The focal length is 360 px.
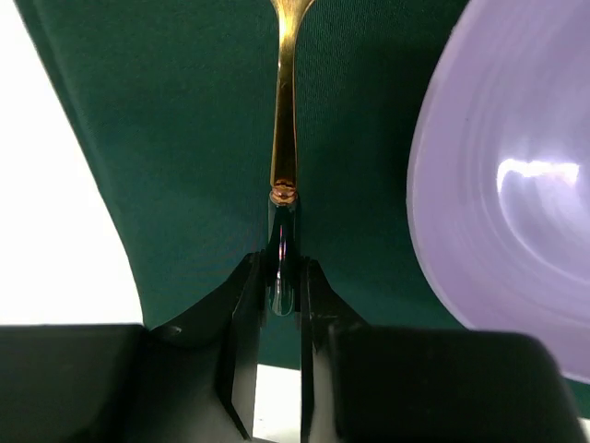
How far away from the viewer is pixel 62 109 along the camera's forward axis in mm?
152

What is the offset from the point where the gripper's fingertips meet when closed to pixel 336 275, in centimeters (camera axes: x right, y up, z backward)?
(2.5, -0.7, -1.8)

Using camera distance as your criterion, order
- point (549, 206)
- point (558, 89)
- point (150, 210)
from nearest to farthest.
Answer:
point (558, 89), point (549, 206), point (150, 210)

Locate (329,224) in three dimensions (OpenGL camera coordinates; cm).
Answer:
(1.4, 0.0, -15.0)

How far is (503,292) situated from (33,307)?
312mm

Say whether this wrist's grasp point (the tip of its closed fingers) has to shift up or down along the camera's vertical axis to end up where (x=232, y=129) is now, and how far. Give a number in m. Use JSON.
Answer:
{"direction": "up", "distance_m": 0.051}

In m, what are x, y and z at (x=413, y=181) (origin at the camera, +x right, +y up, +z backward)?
(0.036, 0.013, -0.109)

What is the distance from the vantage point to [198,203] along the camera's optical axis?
6.22 inches

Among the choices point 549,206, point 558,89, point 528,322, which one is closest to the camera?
point 558,89

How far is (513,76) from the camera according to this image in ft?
0.327

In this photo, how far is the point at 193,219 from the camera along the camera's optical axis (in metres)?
0.165

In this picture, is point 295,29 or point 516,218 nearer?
point 295,29

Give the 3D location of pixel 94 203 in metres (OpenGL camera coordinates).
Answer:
(-0.103, 0.011, -0.184)

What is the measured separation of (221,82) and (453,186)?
3.36 inches

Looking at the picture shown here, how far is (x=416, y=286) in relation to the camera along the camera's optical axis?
0.162m

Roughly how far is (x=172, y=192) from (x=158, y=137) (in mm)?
26

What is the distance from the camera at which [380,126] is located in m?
0.120

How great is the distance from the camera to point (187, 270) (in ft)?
0.620

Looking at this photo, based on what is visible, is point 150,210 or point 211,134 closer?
point 211,134

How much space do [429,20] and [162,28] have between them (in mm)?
81

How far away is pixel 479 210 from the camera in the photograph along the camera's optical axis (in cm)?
12.7

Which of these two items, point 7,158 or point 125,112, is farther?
point 7,158

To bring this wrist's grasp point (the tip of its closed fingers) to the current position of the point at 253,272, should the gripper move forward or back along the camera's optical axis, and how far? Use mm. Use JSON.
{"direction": "back", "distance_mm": 29}

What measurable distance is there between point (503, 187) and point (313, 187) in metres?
0.066

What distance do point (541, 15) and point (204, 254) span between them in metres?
0.153

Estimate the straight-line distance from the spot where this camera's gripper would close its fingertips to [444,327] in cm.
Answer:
8.9

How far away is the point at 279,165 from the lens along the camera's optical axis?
0.117m
